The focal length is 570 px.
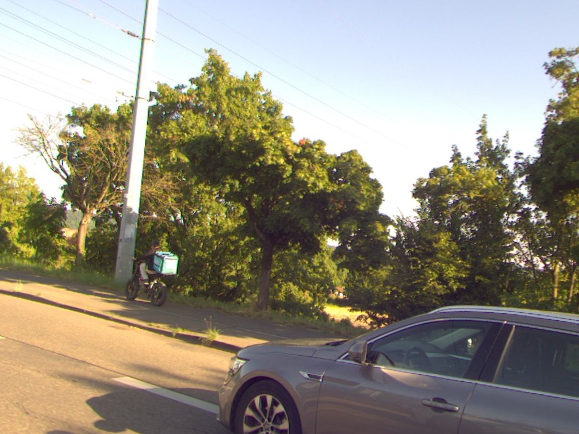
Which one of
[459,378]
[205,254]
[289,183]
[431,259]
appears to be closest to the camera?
[459,378]

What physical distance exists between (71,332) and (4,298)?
5.12 m

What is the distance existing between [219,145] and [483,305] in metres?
8.59

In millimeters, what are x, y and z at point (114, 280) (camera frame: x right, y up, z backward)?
(-5262, -1913, -18001)

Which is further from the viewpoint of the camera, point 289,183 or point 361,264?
point 289,183

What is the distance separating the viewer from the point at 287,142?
42.7 feet

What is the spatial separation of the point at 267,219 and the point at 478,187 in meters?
5.34

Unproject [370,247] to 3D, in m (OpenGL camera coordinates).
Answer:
(2.00, -0.71, -13.78)

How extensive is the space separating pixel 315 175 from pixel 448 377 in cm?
968

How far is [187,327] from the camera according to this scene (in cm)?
1159

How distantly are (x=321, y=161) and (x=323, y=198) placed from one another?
1279 mm

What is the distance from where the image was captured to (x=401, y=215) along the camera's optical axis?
1971cm

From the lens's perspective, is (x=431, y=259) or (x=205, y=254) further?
(x=205, y=254)

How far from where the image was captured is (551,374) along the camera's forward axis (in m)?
3.06

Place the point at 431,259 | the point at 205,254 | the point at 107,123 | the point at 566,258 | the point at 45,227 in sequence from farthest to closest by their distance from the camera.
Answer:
the point at 45,227 → the point at 107,123 → the point at 205,254 → the point at 431,259 → the point at 566,258

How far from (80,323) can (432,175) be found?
8241 millimetres

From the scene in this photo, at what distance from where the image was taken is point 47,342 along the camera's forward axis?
28.8 feet

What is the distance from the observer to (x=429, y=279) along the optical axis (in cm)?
1624

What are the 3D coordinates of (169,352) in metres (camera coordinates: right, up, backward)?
(-1.90, -2.09, -9.22)

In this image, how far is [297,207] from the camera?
1393 cm

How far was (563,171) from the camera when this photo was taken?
9475 mm

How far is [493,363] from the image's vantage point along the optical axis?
4.68 metres

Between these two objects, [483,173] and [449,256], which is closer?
[483,173]
